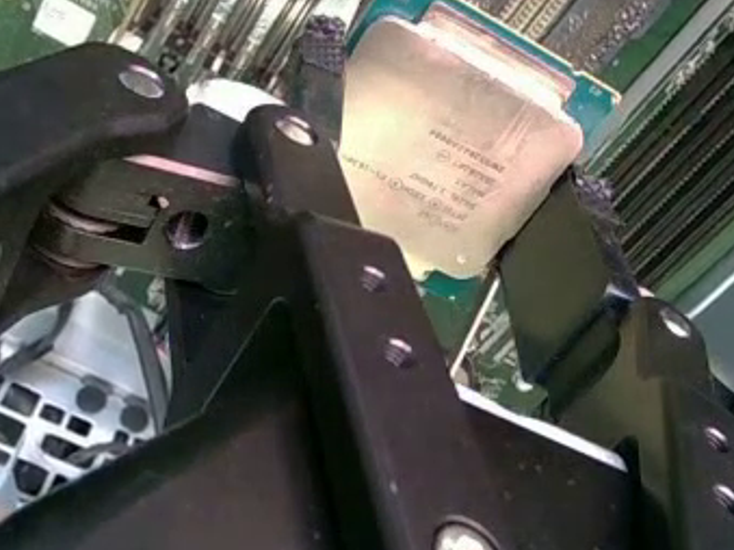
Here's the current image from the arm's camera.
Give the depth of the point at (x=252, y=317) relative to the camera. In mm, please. Roughly 93 millimeters.
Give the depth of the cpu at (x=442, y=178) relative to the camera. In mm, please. Roughly 149 millimeters.
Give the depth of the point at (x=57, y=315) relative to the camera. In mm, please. Roughly 284 millimeters.
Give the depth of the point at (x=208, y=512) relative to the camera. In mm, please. Roughly 64 millimeters.
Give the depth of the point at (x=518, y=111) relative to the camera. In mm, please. Roughly 141 millimeters.
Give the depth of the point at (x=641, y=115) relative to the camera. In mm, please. Roughly 216 millimeters.
